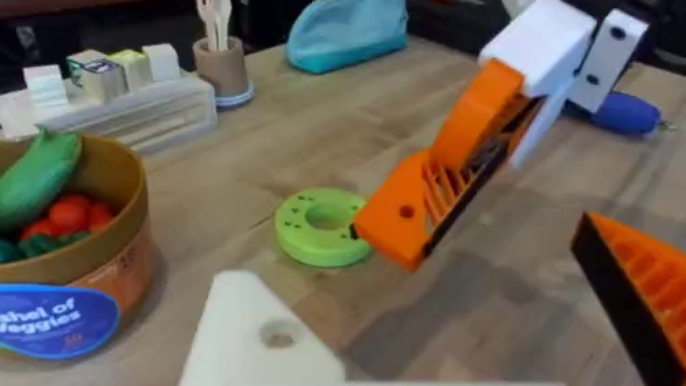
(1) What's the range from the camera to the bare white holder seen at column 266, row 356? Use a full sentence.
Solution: The estimated depth of the bare white holder seen at column 266, row 356 from the camera is 11.1 cm.
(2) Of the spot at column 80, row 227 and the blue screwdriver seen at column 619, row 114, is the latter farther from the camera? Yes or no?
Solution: yes
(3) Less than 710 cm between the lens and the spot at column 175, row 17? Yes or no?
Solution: yes
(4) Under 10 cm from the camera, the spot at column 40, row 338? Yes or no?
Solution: no
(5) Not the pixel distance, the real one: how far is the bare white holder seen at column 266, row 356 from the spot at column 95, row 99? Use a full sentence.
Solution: The spot at column 95, row 99 lies at a distance from the bare white holder seen at column 266, row 356 of about 47.2 cm.
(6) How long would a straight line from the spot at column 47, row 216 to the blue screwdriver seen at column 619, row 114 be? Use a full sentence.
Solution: The segment joining the spot at column 47, row 216 and the blue screwdriver seen at column 619, row 114 has a length of 62.1 cm.
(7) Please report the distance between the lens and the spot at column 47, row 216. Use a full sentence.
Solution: Along the camera's viewing axis, the spot at column 47, row 216 is 34.4 cm out.
